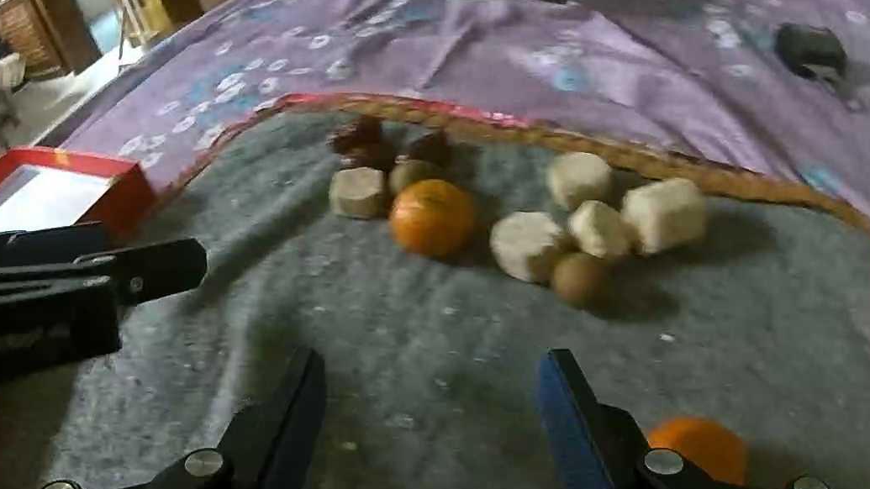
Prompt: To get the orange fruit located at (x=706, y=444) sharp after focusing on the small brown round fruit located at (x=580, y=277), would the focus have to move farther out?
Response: No.

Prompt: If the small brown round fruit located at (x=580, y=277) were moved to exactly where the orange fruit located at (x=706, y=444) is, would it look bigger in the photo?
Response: Yes.

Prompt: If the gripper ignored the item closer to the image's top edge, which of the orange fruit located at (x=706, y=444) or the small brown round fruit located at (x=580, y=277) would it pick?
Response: The orange fruit.

